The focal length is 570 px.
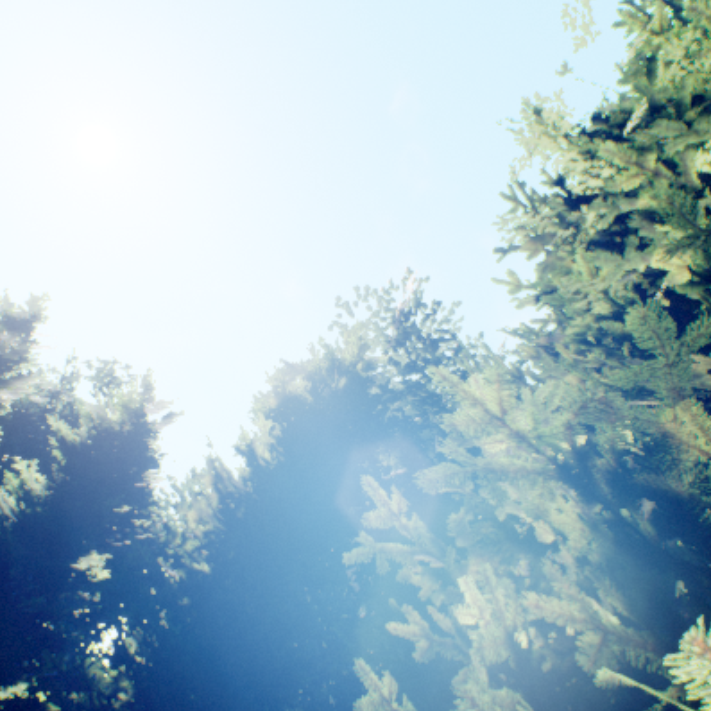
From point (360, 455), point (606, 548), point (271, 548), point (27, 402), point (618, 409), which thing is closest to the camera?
point (606, 548)

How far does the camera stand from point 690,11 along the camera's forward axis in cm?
727

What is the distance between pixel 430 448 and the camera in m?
23.4

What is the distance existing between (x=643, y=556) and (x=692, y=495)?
1.96ft

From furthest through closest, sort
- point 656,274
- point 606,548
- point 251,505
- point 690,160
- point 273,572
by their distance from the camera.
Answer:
point 251,505 → point 273,572 → point 656,274 → point 690,160 → point 606,548

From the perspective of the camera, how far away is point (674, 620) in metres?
4.00

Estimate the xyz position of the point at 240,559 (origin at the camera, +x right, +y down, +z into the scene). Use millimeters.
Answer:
(-2712, 4849, 12911)

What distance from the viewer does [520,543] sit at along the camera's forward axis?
582cm

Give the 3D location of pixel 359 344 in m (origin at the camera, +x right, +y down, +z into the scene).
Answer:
(0.07, -0.23, 17.87)

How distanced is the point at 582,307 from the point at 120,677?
11.1 meters

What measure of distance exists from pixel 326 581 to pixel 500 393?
9941mm

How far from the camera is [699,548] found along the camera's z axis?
4453 mm

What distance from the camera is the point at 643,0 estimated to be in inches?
578

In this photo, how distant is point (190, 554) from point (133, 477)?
3.67 meters

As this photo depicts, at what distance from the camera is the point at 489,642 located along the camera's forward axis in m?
4.48

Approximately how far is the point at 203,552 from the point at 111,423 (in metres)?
4.66

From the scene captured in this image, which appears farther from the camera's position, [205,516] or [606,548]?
[205,516]

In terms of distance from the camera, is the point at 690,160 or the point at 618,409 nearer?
the point at 618,409

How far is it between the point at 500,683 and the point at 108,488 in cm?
1221

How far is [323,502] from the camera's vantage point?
13.7 metres

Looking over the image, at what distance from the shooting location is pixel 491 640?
450 cm

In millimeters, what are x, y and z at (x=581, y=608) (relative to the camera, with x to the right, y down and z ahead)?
(1519, 1724, 3794)

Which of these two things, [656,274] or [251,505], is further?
[251,505]
